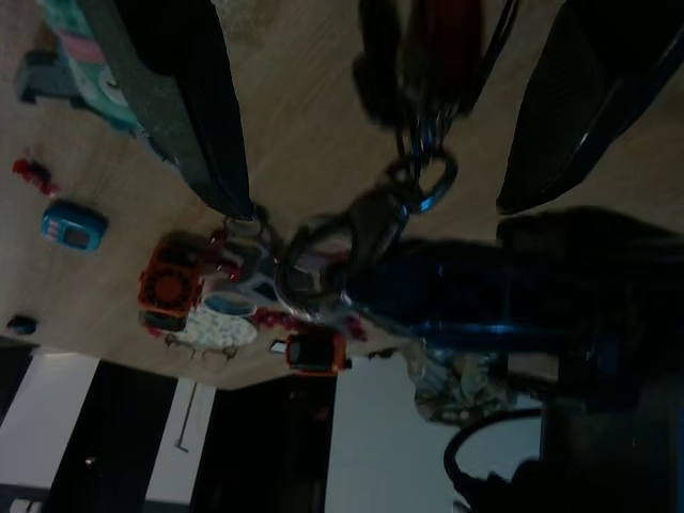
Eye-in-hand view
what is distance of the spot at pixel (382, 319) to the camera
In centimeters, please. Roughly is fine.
9cm
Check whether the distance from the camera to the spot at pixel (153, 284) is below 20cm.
no
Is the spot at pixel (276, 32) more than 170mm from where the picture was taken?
yes
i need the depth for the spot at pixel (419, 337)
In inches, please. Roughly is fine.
4in
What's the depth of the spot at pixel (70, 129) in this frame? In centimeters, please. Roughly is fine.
35cm
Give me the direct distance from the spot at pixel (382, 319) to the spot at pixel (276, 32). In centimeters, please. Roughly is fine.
24cm
